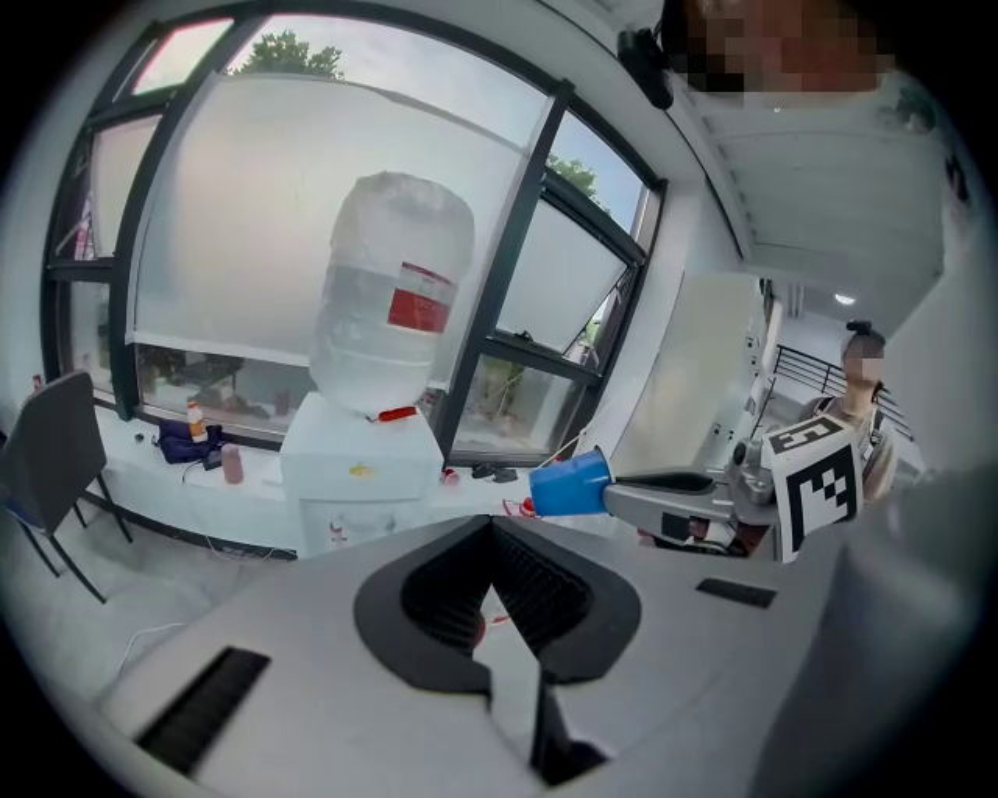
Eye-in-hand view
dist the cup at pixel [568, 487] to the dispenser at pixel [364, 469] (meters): 0.34
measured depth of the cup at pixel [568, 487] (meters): 0.20
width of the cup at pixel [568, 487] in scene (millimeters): 53
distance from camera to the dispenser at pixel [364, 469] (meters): 0.37
